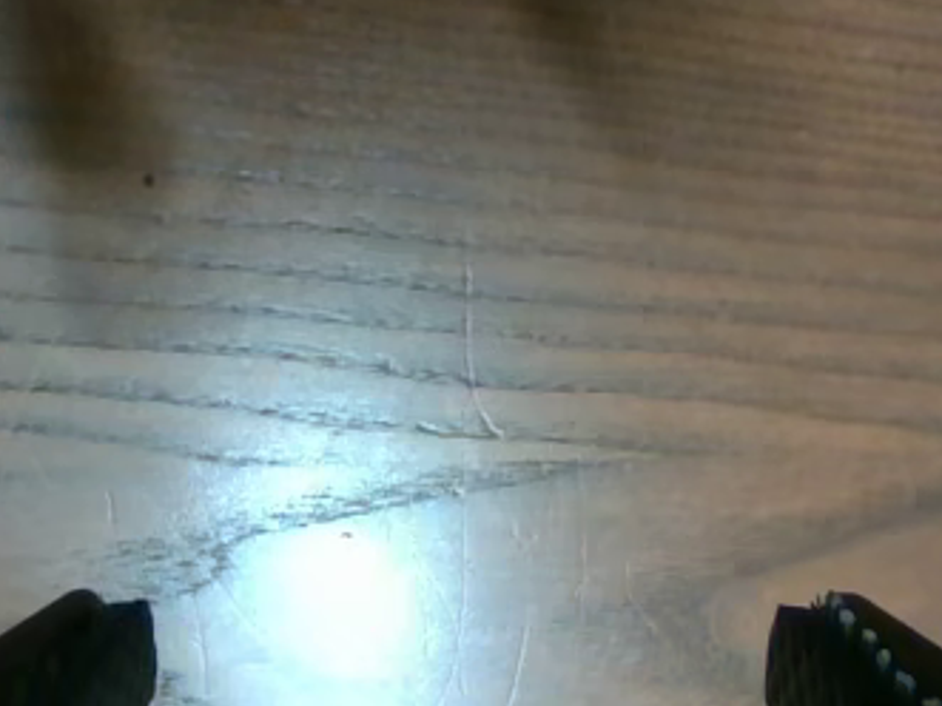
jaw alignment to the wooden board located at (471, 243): right by 1 millimeter, then up by 17 millimeters
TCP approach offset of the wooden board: 72 millimeters
